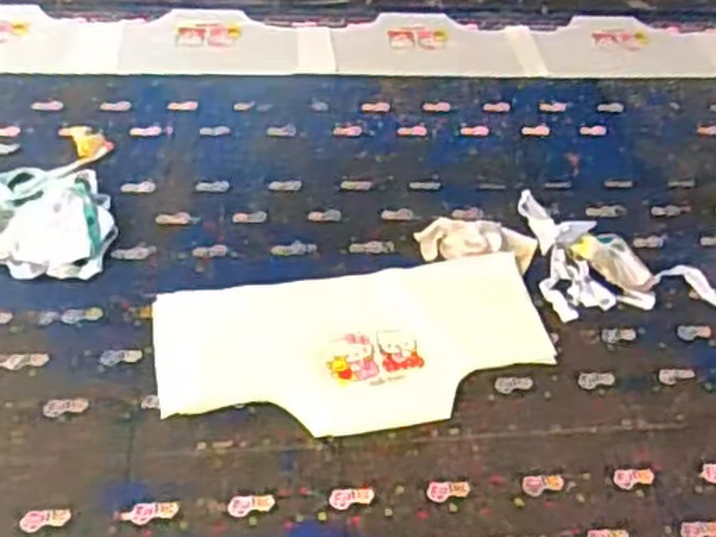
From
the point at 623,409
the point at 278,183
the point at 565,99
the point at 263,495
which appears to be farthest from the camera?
the point at 565,99

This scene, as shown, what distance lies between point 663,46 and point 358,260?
0.648 m

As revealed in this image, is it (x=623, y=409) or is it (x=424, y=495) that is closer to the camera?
(x=424, y=495)

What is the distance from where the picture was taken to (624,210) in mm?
931

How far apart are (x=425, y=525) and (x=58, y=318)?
0.375 meters

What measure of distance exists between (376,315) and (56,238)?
1.026 ft

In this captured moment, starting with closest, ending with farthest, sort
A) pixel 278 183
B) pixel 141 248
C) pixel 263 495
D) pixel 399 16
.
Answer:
pixel 263 495, pixel 141 248, pixel 278 183, pixel 399 16

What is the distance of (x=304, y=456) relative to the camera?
0.685 metres

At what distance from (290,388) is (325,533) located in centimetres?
13.1

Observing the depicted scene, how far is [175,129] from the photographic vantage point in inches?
39.41

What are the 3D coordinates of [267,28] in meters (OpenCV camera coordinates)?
(-0.123, -0.328, 1.178)

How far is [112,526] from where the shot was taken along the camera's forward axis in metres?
0.631

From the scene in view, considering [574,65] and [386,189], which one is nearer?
[386,189]

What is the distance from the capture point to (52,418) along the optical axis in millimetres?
696

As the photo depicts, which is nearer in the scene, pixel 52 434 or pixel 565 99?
pixel 52 434

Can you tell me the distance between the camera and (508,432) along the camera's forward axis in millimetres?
709

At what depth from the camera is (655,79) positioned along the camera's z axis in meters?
1.162

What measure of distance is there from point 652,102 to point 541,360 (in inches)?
19.76

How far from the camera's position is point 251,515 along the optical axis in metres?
0.645

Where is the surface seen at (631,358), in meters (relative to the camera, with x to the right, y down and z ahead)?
(0.252, 0.083, 0.778)

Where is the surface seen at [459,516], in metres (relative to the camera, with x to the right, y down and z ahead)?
(0.077, 0.189, 0.650)

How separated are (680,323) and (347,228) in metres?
0.344

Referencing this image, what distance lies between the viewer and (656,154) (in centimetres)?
101.5
